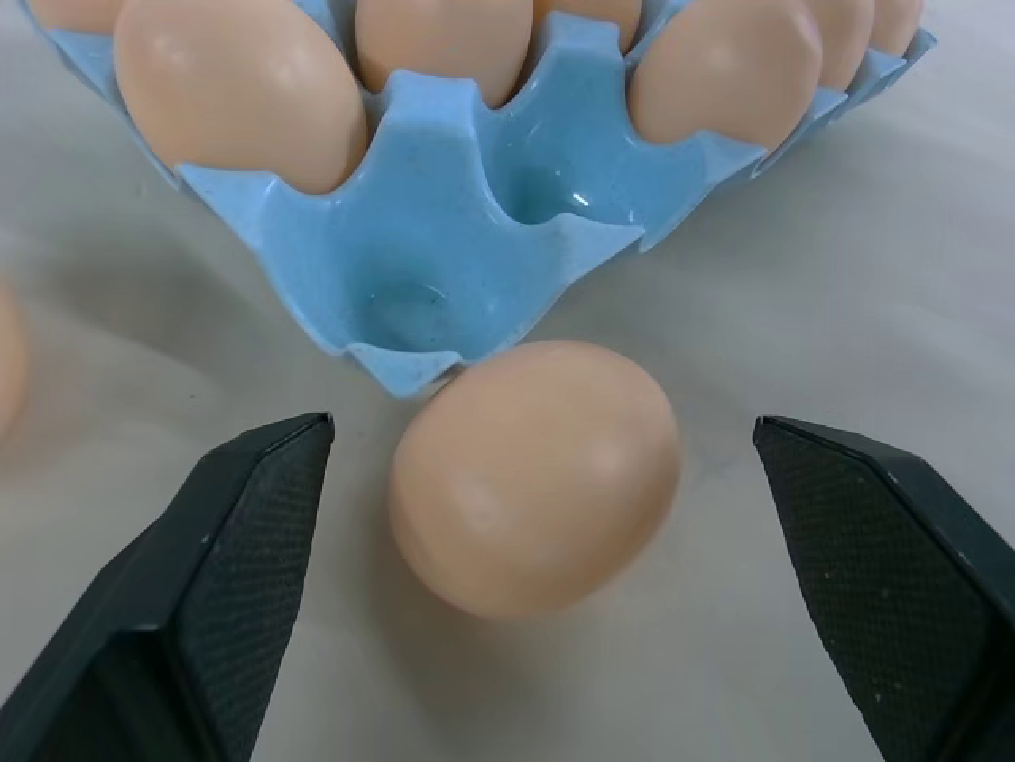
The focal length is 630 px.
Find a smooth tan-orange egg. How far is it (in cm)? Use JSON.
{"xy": [441, 38], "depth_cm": 13.9}
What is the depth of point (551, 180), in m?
0.16
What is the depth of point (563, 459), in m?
0.09
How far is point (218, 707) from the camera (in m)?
0.06
